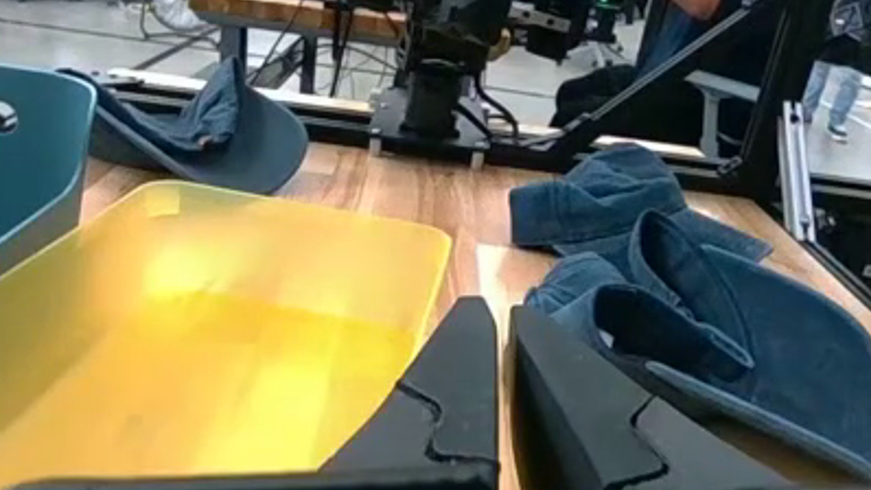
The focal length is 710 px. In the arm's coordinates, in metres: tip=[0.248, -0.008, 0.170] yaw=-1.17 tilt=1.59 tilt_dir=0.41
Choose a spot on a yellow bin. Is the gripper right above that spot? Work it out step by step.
Yellow bin: pixel (191, 344)
Going straight down, the gripper lands: below the image
Error right in the image ≈ -0.142 m
Error up in the image ≈ 0.249 m
Image right, in the arm's axes = (cos(yaw), sin(yaw)) = (cos(-1.17), sin(-1.17)) = (0.390, -0.921)
Image up, in the arm's axes = (-sin(yaw), cos(yaw)) = (0.921, 0.390)
Move = error right × image right + error up × image up = -0.142 × (0.390, -0.921) + 0.249 × (0.921, 0.390) = (0.174, 0.228) m
Target = tip + move = (0.248, -0.008) + (0.174, 0.228) = (0.422, 0.220) m
Distance to move = √(0.174² + 0.228²) = 0.287 m
Lined up (within 0.02 m)? 0.287 ≥ 0.02, so no
